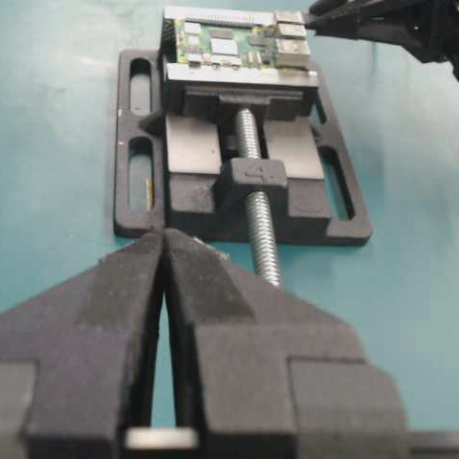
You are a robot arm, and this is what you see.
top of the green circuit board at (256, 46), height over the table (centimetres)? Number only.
6.1
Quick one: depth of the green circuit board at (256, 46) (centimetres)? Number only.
43.2
